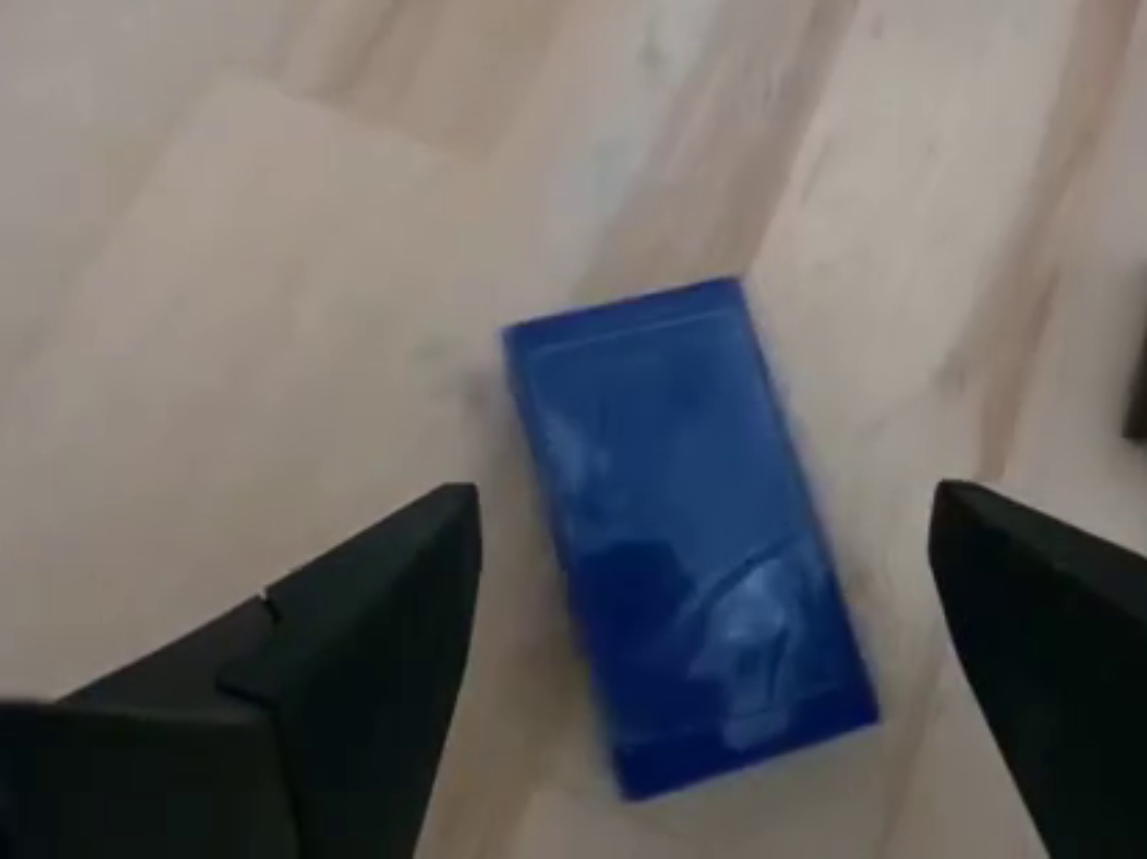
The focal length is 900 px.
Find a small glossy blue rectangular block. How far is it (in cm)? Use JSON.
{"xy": [691, 536], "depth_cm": 10.9}
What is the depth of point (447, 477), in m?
0.124
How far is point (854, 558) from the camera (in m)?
0.125
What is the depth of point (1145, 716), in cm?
6.8
